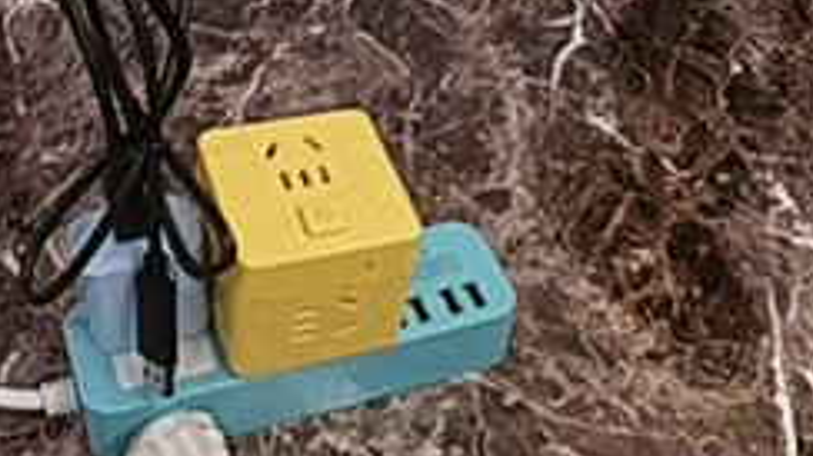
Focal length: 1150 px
<question>To move the view from the teal power strip over to the yellow socket cube @ column 311, row 198, should the frame pan right or left?</question>
<answer>left</answer>
<question>Is the list [the teal power strip, the yellow socket cube @ column 311, row 198] already sorted by image x from largest to smallest, with x growing rightward?</question>
<answer>yes</answer>
